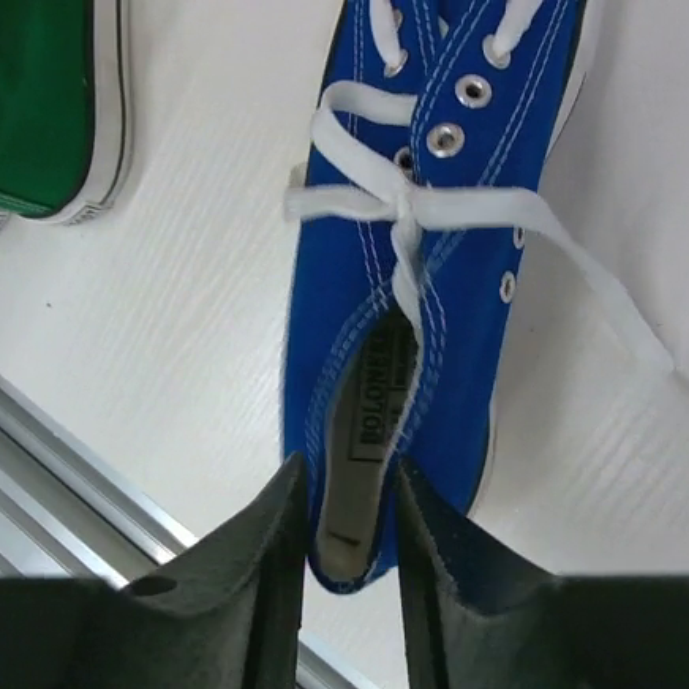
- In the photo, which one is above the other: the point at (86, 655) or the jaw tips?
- the jaw tips
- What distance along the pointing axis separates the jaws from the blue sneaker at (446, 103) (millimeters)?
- about 74 millimeters
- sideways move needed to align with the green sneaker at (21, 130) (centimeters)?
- left by 13 centimeters
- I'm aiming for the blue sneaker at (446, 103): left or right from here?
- right
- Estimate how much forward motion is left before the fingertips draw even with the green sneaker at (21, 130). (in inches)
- about 6 inches
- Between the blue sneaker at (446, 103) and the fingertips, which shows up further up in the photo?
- the blue sneaker at (446, 103)
